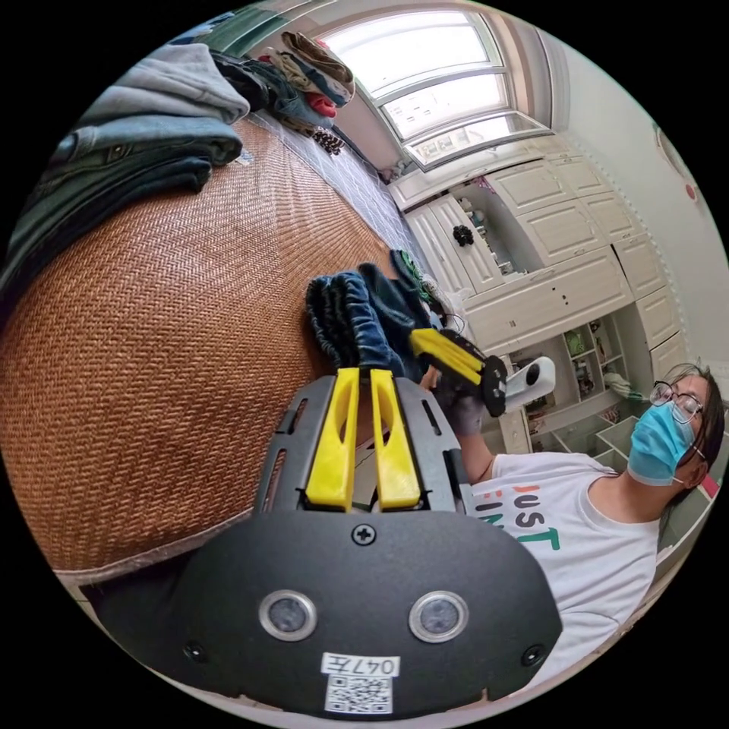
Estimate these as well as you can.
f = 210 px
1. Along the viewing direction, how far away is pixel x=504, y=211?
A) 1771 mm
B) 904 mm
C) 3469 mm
A
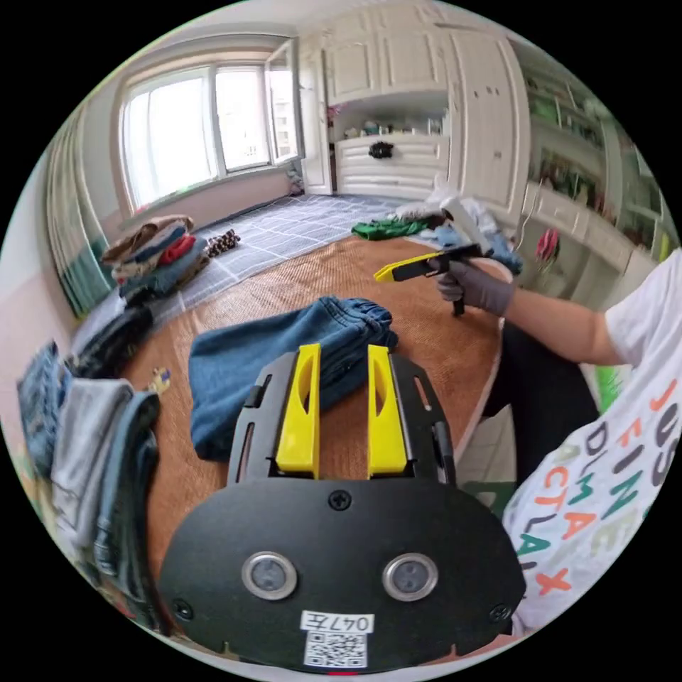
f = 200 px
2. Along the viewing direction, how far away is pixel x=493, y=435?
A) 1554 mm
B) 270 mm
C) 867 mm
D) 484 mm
C
